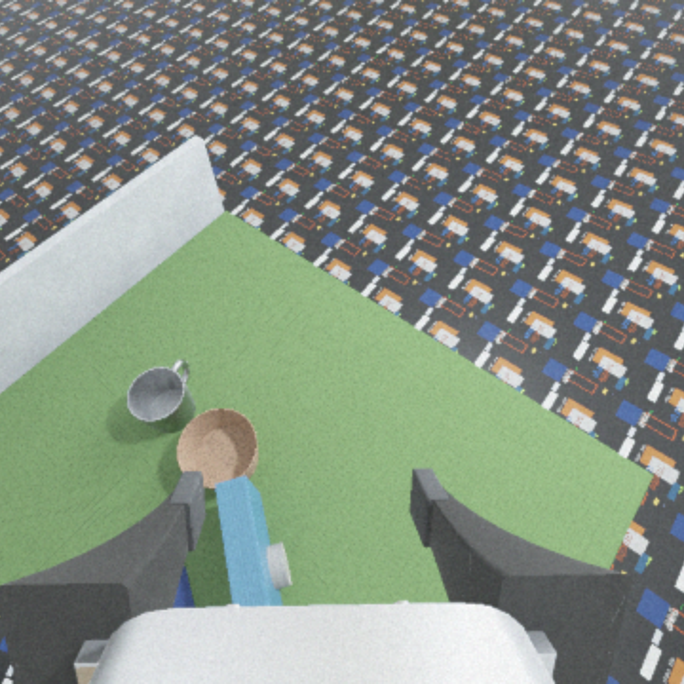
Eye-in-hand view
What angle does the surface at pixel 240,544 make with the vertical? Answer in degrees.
90

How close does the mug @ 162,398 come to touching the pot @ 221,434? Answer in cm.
2.2

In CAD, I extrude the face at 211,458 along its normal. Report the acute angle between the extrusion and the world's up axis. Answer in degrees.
0

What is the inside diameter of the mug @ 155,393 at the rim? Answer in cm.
7.7

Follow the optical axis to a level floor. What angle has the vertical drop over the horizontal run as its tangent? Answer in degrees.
60

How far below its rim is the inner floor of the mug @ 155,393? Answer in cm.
6.6

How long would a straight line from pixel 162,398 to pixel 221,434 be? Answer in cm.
11.3

